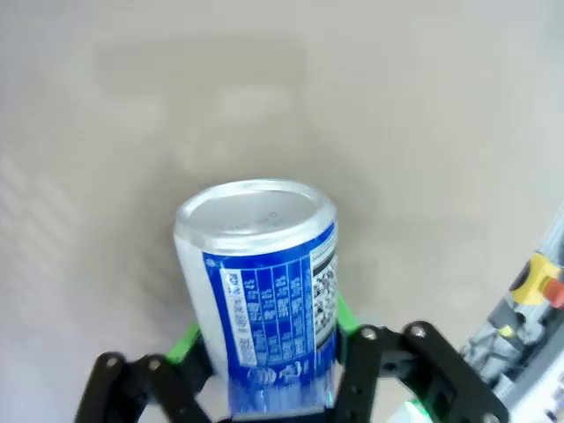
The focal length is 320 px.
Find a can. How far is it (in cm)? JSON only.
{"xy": [256, 240], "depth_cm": 8.3}
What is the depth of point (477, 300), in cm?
19.9
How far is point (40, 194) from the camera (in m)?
0.106
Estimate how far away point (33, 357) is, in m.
0.132
